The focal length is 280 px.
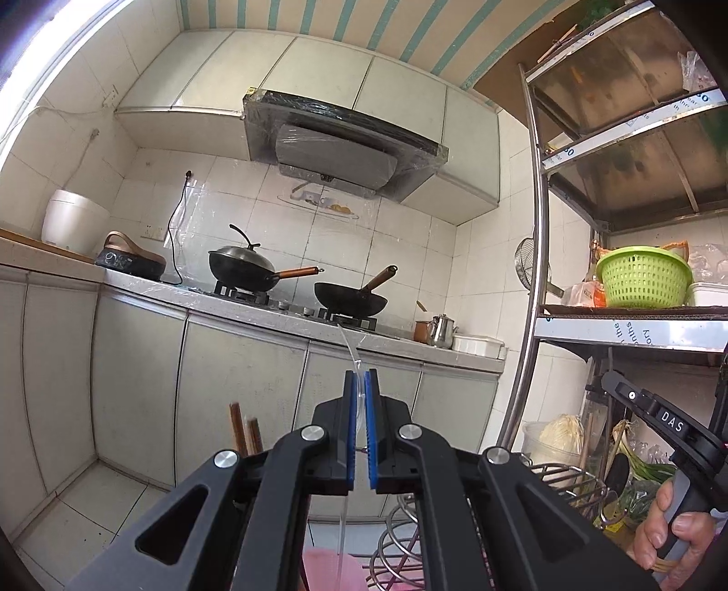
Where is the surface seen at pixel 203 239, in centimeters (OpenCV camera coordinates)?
(-81.7, -35.5, 125.1)

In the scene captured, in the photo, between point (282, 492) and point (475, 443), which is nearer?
point (282, 492)

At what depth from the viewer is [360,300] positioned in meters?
1.070

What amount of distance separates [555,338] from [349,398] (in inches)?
19.99

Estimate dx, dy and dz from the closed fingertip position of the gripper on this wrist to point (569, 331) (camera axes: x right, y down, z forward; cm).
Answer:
(37.9, 0.7, 27.4)

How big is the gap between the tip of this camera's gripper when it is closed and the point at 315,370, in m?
0.745

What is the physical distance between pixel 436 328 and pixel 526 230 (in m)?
0.617

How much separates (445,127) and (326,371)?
4.233 ft

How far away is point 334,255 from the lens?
1442 mm

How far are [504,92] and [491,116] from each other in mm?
684

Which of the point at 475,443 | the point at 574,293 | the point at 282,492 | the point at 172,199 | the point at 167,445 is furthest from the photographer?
the point at 172,199

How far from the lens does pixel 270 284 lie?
1.061m

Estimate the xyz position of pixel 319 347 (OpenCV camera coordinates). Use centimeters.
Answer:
(-12.8, 12.0, 85.0)

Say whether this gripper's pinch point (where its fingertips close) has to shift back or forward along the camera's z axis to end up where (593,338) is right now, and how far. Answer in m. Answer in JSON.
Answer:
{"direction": "forward", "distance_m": 0.218}

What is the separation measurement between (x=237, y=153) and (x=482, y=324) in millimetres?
1538

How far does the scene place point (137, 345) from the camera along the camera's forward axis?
2.244 ft

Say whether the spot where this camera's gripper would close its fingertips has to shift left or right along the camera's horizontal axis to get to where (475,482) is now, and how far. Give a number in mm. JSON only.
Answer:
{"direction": "right", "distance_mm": 34}

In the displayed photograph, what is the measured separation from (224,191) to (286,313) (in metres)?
0.928

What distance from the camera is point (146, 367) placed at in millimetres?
691

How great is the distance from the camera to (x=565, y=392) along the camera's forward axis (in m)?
0.707

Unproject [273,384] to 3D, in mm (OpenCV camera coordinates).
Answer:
(-270, 234, 807)

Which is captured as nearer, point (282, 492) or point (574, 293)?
point (282, 492)

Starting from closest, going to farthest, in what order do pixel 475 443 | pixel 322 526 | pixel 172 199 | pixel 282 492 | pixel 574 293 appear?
1. pixel 282 492
2. pixel 574 293
3. pixel 322 526
4. pixel 475 443
5. pixel 172 199

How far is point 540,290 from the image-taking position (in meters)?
0.502

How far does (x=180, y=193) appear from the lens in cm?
121.0

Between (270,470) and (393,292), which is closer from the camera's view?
(270,470)

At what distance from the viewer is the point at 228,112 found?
0.899 meters
